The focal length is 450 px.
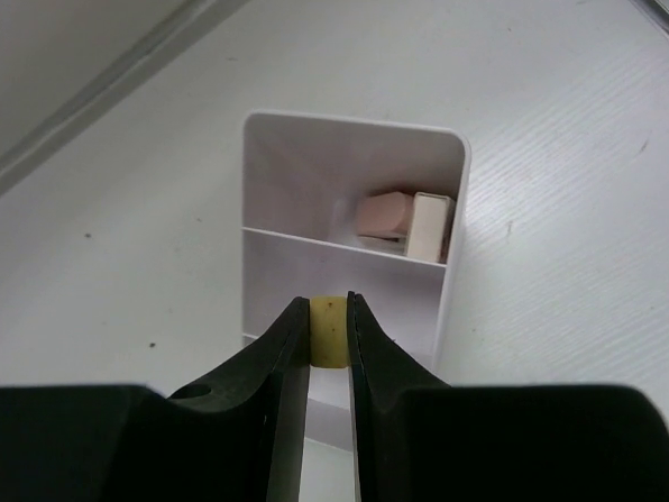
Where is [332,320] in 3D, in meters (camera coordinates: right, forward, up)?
(0.000, 0.133, -0.021)

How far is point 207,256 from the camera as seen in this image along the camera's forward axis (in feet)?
1.102

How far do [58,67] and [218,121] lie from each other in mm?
144

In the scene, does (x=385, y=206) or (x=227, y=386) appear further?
(x=385, y=206)

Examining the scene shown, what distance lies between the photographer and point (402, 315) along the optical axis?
0.930 ft

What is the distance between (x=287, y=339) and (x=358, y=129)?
102 millimetres

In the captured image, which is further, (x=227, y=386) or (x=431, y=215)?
(x=431, y=215)

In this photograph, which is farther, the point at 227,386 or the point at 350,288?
the point at 350,288

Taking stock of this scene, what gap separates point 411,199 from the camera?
22.8 centimetres

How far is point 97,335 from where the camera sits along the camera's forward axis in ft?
1.164

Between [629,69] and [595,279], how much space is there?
135 millimetres

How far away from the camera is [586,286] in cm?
26.1

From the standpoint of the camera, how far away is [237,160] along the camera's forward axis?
0.340 metres

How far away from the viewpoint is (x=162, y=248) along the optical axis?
348 mm

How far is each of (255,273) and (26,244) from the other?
28.8cm

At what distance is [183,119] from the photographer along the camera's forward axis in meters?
0.358

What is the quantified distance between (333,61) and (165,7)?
0.518ft

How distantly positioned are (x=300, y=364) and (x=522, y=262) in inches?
8.28

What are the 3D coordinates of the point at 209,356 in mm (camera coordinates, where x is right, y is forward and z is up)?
(-91, 324, -77)

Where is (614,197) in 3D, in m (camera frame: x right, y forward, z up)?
(0.170, 0.263, 0.033)

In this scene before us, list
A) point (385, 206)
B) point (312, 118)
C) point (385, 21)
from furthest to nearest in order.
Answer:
point (385, 21)
point (385, 206)
point (312, 118)

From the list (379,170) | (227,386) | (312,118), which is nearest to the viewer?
(227,386)

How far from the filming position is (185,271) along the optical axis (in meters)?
0.339
